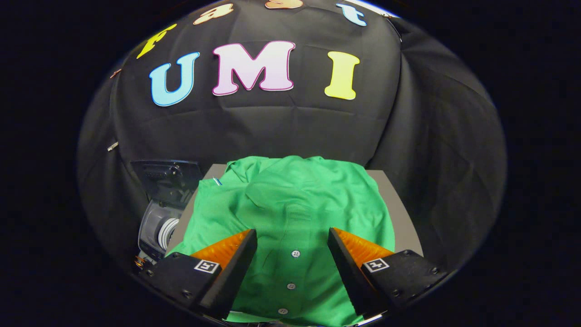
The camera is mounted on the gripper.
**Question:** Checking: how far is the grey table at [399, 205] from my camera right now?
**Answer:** I'd say 0.224m.

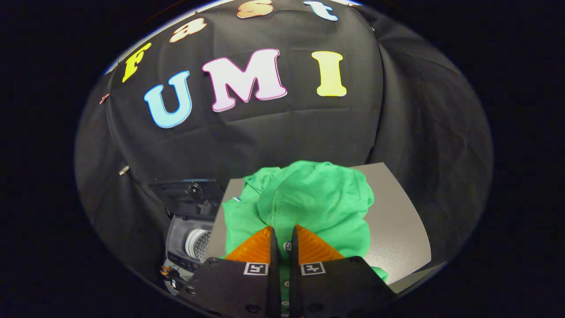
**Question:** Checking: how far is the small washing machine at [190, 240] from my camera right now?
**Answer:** I'd say 0.469m.

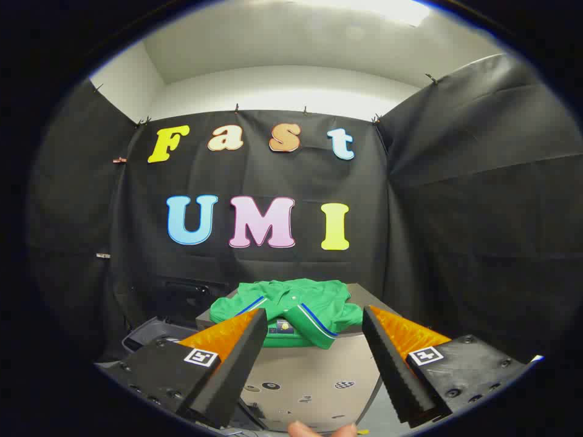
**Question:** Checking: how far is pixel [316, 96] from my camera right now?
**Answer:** I'd say 1.346m.

